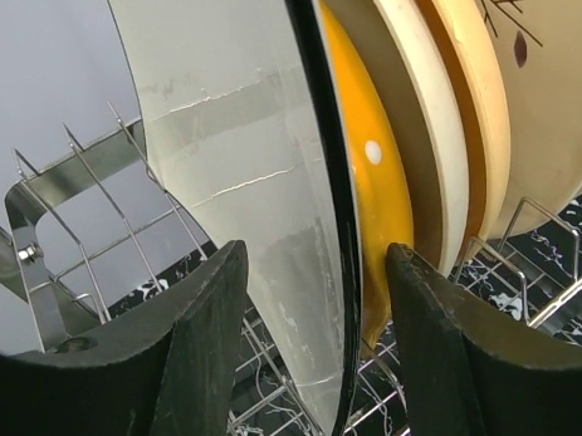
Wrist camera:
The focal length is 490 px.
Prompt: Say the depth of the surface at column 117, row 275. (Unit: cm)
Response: 68.5 cm

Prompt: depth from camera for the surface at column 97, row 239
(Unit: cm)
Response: 62.7 cm

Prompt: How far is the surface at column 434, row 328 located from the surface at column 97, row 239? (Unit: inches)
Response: 23.6 in

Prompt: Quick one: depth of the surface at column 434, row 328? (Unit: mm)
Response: 90 mm

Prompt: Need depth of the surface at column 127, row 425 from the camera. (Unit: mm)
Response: 61 mm

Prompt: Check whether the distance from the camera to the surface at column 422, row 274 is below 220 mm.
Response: yes

